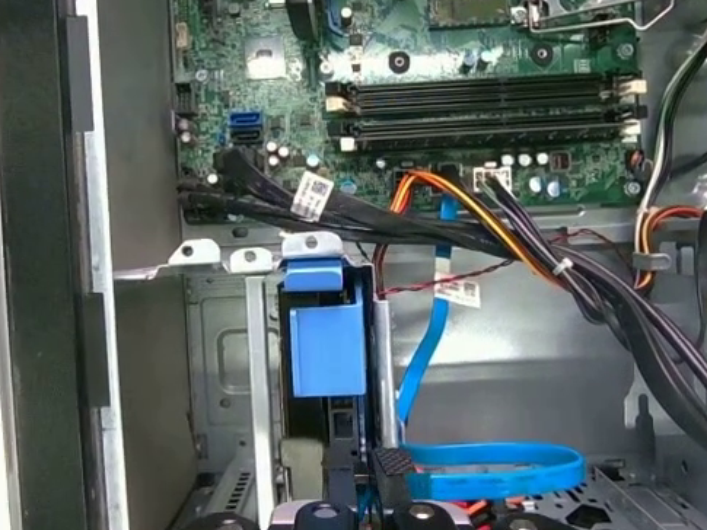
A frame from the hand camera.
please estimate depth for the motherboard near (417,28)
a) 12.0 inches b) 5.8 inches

a

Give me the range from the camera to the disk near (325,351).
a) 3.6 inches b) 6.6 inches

b

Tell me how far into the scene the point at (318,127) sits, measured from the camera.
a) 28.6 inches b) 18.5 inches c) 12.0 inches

c

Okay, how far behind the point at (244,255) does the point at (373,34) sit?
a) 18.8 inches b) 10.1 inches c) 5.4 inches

c

